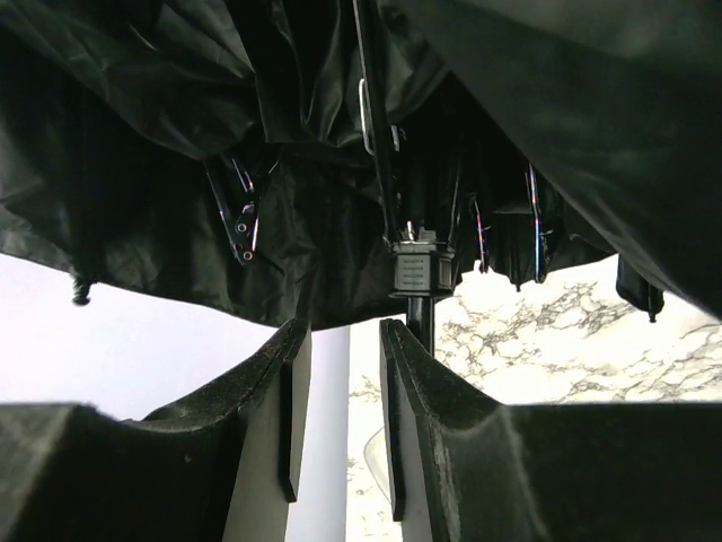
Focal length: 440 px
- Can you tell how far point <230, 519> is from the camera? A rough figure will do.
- The scene depth at point <230, 519> is 6 cm.
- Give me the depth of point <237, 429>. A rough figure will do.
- Point <237, 429> has a depth from the camera of 6 cm.
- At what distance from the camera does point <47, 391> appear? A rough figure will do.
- The image puts point <47, 391> at a depth of 63 cm.
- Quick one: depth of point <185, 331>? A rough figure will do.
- The distance from the camera to point <185, 331> is 77 cm.
